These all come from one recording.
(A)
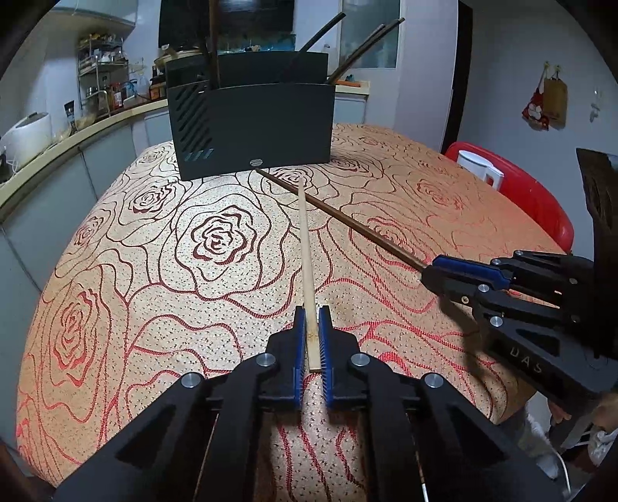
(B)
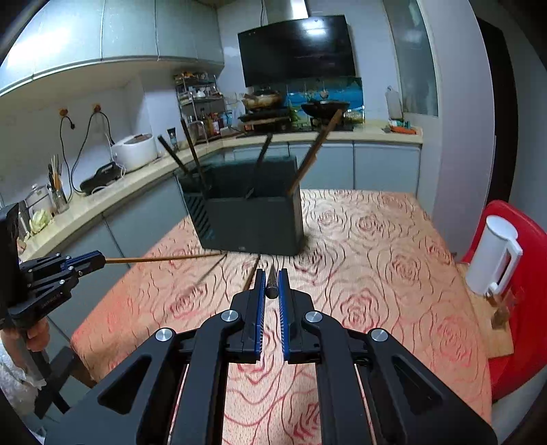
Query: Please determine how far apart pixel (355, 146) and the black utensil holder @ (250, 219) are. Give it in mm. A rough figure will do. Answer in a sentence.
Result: distance from pixel (355, 146) to the black utensil holder @ (250, 219) is roughly 896 millimeters
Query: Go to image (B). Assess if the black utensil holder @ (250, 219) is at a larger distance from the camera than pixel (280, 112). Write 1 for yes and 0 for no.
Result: 0
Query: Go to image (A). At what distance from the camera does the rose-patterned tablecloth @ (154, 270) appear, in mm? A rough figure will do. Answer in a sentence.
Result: The camera is separated from the rose-patterned tablecloth @ (154, 270) by 152 millimeters.
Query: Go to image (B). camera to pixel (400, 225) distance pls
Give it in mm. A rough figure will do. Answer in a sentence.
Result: From where the picture was taken, pixel (400, 225) is about 396 millimeters away.
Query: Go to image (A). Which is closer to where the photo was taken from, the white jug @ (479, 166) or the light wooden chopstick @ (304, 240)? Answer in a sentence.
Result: Checking the white jug @ (479, 166) against the light wooden chopstick @ (304, 240), the one with less depth is the light wooden chopstick.
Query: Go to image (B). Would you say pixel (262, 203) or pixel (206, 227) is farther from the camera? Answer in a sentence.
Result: Of pixel (262, 203) and pixel (206, 227), the one sitting further away is pixel (206, 227).
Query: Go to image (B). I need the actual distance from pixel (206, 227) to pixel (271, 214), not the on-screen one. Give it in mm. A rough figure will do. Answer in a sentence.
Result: The actual distance between pixel (206, 227) and pixel (271, 214) is close to 141 millimeters.
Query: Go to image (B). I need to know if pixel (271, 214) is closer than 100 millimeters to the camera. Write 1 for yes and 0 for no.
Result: 0
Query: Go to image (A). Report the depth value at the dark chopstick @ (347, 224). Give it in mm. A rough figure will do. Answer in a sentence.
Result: From the lens, the dark chopstick @ (347, 224) is about 203 millimeters away.
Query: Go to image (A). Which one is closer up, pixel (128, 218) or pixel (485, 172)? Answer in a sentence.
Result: Of pixel (485, 172) and pixel (128, 218), the one nearer the lens is pixel (128, 218).
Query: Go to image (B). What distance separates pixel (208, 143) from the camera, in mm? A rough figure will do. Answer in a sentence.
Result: The camera sees pixel (208, 143) at a depth of 1355 millimeters.
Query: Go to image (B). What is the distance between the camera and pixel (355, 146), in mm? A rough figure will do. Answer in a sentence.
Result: The camera sees pixel (355, 146) at a depth of 996 millimeters.
